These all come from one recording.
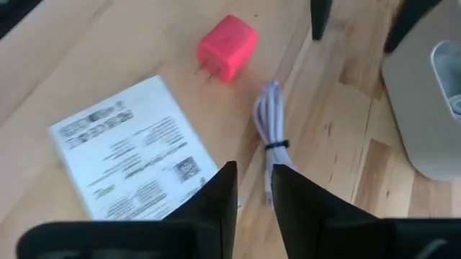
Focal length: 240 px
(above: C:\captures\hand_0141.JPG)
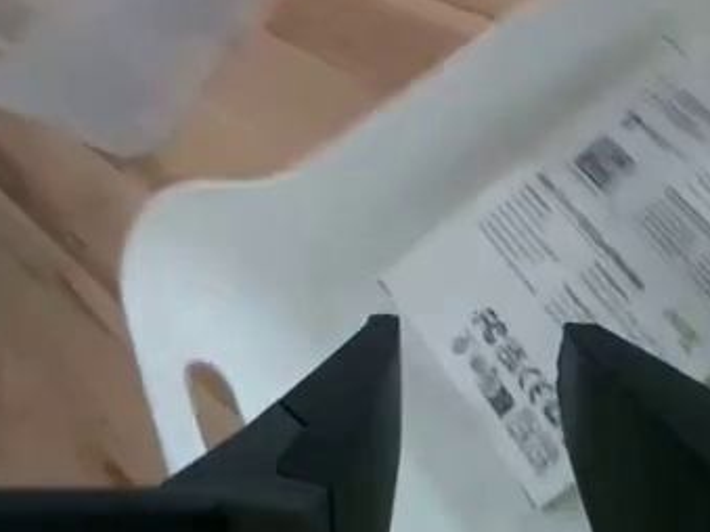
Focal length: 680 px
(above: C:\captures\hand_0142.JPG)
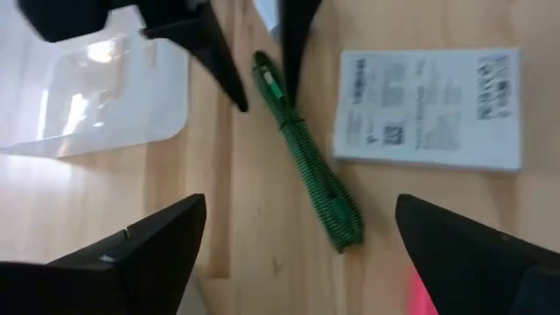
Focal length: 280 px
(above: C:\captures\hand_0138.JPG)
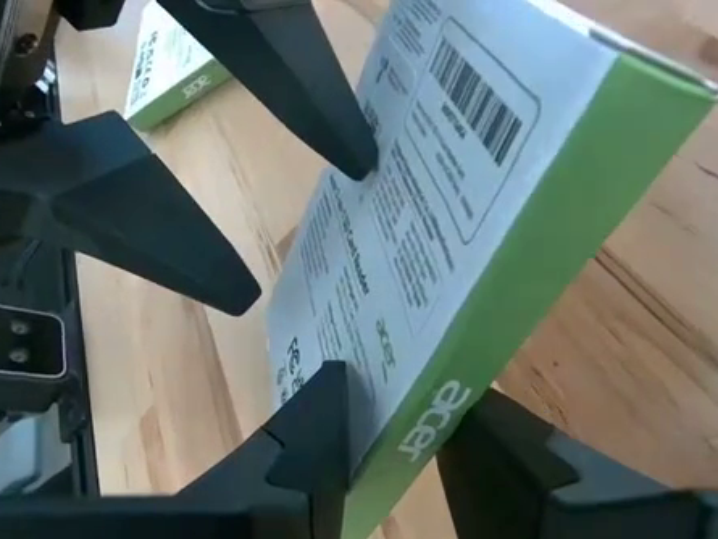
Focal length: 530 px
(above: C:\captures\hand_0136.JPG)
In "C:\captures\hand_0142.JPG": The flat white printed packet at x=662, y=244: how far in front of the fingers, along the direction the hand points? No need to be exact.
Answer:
The flat white printed packet at x=662, y=244: 8 cm.
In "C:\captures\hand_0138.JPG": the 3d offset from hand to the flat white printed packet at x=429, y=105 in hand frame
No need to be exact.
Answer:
You'd move 9 cm right, 2 cm up and 10 cm forward.
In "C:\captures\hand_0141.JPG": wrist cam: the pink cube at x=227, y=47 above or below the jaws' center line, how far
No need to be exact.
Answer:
5 cm up relative to the gripper axis.
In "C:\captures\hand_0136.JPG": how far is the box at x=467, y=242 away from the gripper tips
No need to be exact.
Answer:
4 cm.
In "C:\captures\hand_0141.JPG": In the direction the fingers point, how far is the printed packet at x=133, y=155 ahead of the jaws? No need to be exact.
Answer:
About 4 cm.
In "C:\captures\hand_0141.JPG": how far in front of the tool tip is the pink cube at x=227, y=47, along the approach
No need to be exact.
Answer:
9 cm from the fingertips.
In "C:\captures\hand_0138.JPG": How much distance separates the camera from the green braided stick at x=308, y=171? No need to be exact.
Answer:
21 cm from the camera.
